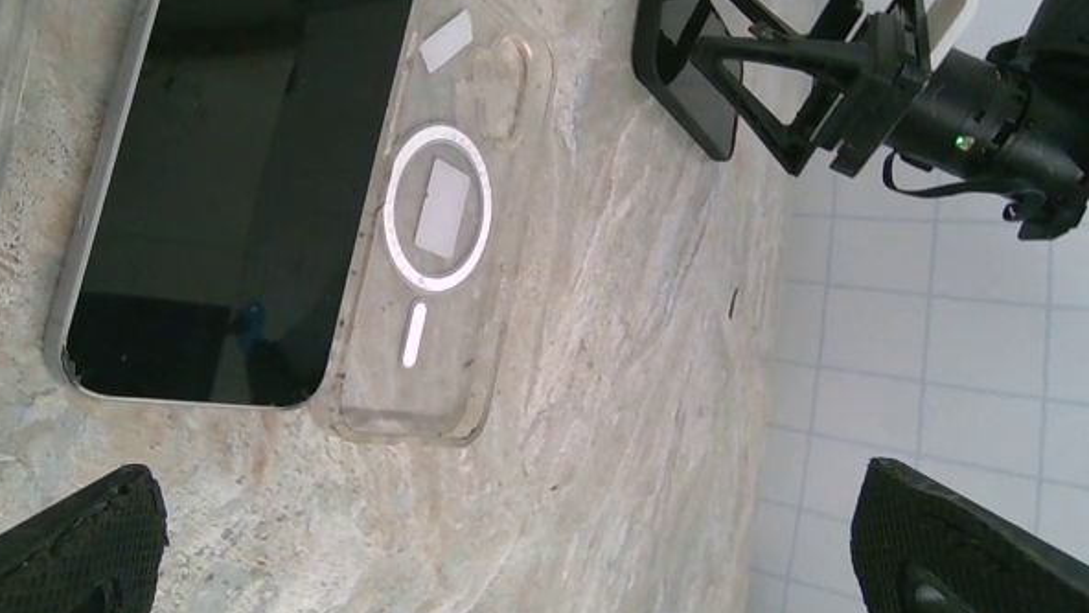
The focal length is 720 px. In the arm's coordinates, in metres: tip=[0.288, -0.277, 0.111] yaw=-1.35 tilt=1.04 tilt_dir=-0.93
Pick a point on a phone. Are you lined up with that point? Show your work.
Phone: pixel (199, 291)
Spot straight below the gripper: (116, 386)
Gap right in the image ~ 0.020 m
Gap up in the image ~ 0.016 m
Image right, in the arm's axes = (cos(yaw), sin(yaw)) = (cos(-1.35), sin(-1.35)) = (0.219, -0.976)
Image up, in the arm's axes = (-sin(yaw), cos(yaw)) = (0.976, 0.219)
Move = gap right * image right + gap up * image up = 0.020 * (0.219, -0.976) + 0.016 * (0.976, 0.219) = (0.020, -0.016) m
Target = tip + move = (0.288, -0.277) + (0.020, -0.016) = (0.308, -0.293) m
Length of the move = sqrt(0.020**2 + (-0.016)**2) = 0.026 m
Lined up (within 0.02 m)? 0.026 >= 0.02, so no
